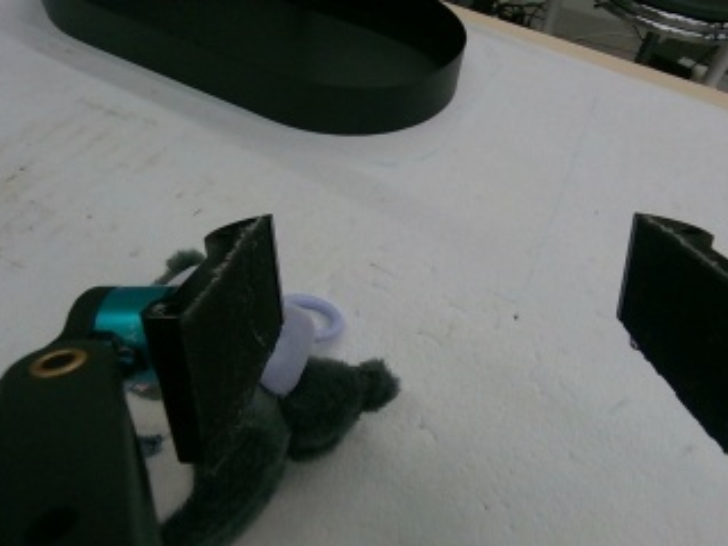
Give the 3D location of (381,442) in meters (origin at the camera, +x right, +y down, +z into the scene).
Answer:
(0.006, 0.057, 0.166)

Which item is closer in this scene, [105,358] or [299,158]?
[105,358]

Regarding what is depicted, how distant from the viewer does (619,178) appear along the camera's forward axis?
0.268 meters

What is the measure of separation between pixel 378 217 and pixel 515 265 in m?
0.068

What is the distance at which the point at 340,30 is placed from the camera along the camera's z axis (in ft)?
1.172

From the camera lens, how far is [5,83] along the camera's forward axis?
0.949ft

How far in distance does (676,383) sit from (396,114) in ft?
0.719

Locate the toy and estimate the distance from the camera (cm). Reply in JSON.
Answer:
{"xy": [305, 399], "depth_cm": 14.1}

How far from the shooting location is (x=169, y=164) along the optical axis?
252 millimetres

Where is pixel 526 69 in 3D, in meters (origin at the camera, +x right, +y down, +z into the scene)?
(0.116, -0.146, 0.342)

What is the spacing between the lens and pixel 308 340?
14.5cm

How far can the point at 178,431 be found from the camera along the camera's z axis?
78 millimetres

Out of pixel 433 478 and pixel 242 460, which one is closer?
pixel 242 460

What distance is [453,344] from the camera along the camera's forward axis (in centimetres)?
19.2

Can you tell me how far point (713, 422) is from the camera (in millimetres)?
79

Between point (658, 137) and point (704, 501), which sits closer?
point (704, 501)

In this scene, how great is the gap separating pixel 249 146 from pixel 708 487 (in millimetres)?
250

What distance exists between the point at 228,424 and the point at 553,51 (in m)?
0.380
